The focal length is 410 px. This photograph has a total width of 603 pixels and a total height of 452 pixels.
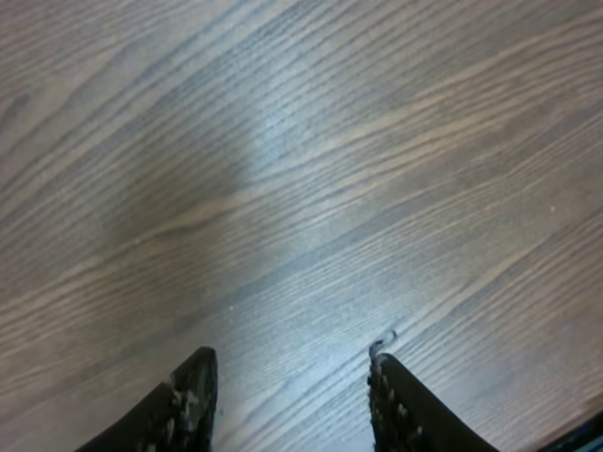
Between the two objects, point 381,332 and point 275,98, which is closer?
point 275,98

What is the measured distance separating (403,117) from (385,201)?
0.220ft

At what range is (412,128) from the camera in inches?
12.61

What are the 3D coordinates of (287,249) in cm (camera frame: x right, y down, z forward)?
(-1.1, 1.8, 32.2)

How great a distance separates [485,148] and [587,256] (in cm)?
14.8

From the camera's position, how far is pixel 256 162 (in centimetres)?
30.6

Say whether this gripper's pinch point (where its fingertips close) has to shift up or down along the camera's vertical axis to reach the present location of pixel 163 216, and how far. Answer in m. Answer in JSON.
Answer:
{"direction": "up", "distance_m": 0.041}

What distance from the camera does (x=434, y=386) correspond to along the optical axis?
0.370 meters

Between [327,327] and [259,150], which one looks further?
[327,327]

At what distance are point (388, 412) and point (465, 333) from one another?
0.320 meters

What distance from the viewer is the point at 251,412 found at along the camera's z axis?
34.5 cm

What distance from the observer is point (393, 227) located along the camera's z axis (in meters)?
0.334

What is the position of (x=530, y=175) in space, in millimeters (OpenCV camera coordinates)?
(195, -43, 345)

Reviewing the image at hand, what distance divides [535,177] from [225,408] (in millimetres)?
328

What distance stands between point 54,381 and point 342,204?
26.2 centimetres

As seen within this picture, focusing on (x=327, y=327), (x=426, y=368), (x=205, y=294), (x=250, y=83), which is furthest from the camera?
(x=426, y=368)

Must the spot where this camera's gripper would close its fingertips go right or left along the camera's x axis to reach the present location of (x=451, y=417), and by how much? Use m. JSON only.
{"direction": "right", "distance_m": 0.025}

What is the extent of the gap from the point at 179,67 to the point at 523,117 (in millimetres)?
273

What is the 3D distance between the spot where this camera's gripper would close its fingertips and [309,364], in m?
0.264

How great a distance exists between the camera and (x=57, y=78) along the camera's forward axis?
27.3 centimetres

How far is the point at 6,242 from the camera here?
0.288m

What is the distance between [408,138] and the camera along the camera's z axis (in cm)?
32.2

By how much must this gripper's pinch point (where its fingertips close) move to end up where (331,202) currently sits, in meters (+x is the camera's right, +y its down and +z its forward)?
(0.024, -0.052, 0.226)

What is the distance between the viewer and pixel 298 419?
35.4cm

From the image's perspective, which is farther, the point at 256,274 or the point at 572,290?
the point at 572,290

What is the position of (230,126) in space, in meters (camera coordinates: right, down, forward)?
(-0.052, -0.073, 0.298)

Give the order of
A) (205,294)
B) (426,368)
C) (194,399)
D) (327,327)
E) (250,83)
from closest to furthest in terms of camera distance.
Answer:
(194,399) < (250,83) < (205,294) < (327,327) < (426,368)
